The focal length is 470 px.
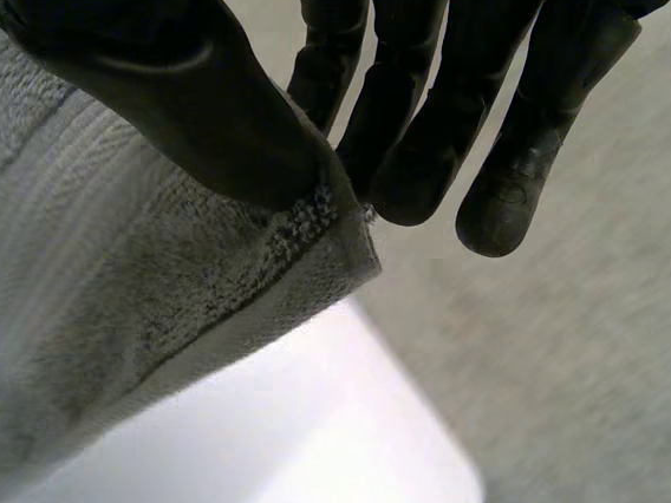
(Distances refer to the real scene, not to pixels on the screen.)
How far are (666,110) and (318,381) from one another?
0.54 meters

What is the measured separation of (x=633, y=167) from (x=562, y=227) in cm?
11.1

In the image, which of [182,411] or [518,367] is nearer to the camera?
[182,411]

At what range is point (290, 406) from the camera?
0.53 metres

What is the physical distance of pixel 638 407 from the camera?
23.98 inches

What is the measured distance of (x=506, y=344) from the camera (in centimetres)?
68.3

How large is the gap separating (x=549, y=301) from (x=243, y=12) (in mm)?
691

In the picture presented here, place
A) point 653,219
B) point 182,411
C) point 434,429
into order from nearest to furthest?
point 182,411 → point 653,219 → point 434,429

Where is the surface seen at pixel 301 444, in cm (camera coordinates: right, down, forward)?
(-3.7, 21.3, 51.0)

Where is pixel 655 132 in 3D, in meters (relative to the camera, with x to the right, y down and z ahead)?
(0.391, -0.145, 0.558)

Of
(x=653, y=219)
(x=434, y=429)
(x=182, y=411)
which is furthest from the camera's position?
(x=434, y=429)

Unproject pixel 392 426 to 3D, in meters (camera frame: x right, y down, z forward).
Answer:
(0.080, 0.245, 0.644)

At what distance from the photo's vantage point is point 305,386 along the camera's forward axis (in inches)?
22.42

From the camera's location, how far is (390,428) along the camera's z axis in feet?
2.09

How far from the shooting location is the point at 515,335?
2.213ft

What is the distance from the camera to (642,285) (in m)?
0.59

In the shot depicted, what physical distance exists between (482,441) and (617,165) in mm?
450

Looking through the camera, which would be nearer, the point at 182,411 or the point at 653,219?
the point at 182,411

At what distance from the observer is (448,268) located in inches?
27.86

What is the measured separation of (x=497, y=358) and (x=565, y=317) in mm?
116

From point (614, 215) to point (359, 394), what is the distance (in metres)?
0.41

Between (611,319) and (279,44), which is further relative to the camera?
(279,44)

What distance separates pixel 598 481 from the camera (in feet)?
2.12
